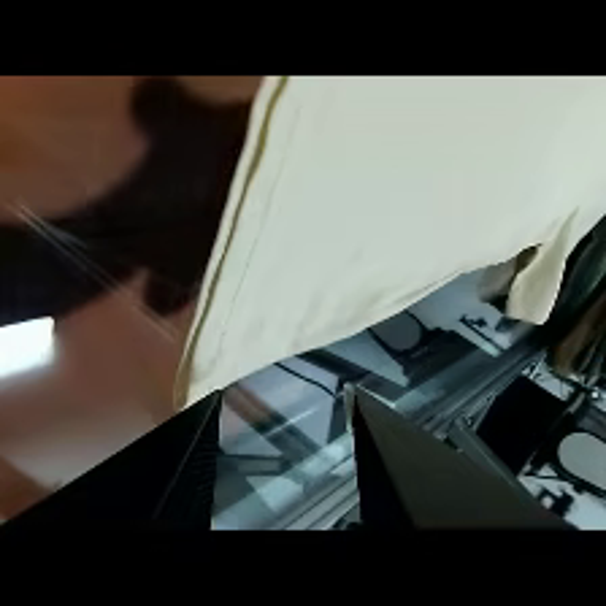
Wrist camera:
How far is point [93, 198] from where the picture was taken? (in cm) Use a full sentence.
The range from the camera to point [93, 198] is 21.0 centimeters.
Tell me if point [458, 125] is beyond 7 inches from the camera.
Yes.
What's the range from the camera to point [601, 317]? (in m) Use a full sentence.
Measured from the camera, point [601, 317] is 0.920 meters away.
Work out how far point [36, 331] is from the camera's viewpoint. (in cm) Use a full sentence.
From where the picture was taken, point [36, 331] is about 22.6 centimeters away.
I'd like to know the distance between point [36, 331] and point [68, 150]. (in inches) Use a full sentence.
The vector from point [36, 331] to point [68, 150] has a length of 2.7 inches.
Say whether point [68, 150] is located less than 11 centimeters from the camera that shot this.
No.
